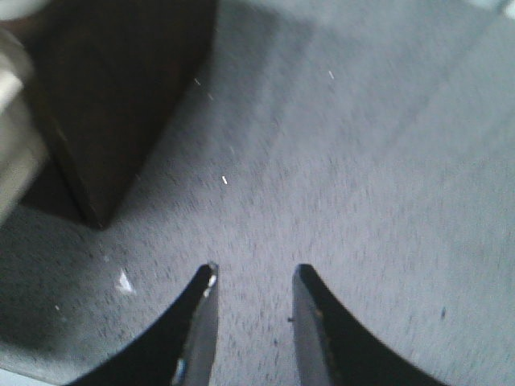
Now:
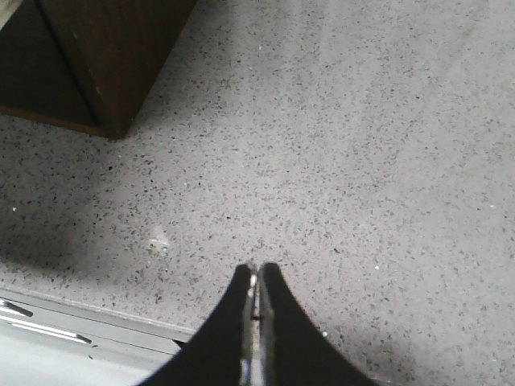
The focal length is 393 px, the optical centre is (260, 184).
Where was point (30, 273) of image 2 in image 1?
[16, 352]
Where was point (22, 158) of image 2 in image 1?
[14, 241]
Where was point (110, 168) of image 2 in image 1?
[91, 256]
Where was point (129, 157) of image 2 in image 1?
[108, 246]
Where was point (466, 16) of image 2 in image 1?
[404, 136]
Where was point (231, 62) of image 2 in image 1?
[206, 162]
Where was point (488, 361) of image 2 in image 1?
out of view
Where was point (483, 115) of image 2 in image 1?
[405, 230]
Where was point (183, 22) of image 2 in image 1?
[168, 120]
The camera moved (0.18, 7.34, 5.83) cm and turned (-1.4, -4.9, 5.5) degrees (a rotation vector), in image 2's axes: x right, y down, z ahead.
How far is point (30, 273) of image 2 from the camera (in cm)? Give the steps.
Same point in image 1: (16, 352)
Lens distortion: small
With the camera's turn undone = (16, 352) rotated by (1.4, 4.9, -5.5) degrees = (78, 353)
Disparity in y = 353 - 273 = 80 px
Pixels from centre = 353 - 184 = 169 px
Depth = (focal length * move down - pixels from centre * move ahead) / disparity = (393 * 7.34 - 169 * 5.83) / 80 = (2884.62 - 985.27) / 80 = 1899.35 / 80 = 23.7 cm
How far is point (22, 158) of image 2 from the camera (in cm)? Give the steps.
Same point in image 1: (14, 241)
Lens distortion: small
With the camera's turn undone = (14, 241) rotated by (1.4, 4.9, -5.5) degrees = (65, 249)
Disparity in y = 249 - 158 = 91 px
Pixels from centre = 249 - 184 = 65 px
Depth = (focal length * move down - pixels from centre * move ahead) / disparity = (393 * 7.34 - 65 * 5.83) / 91 = (2884.62 - 378.95) / 91 = 2505.67 / 91 = 27.5 cm
